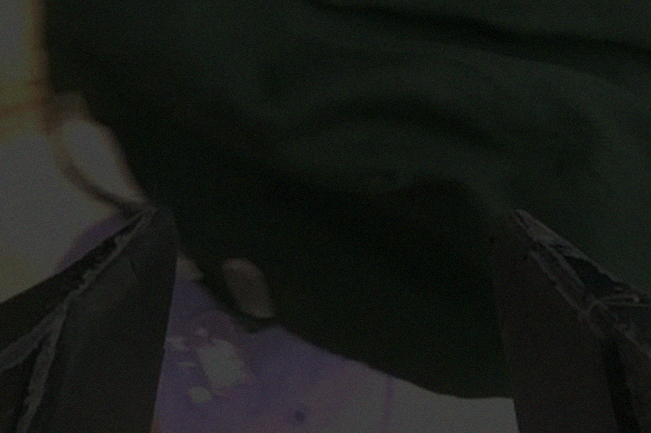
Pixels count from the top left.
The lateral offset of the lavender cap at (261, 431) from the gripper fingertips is 28mm to the left.
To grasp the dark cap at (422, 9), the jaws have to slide right.
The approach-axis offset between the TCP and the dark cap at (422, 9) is 38mm.
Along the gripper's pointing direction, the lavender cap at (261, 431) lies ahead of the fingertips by 24mm.
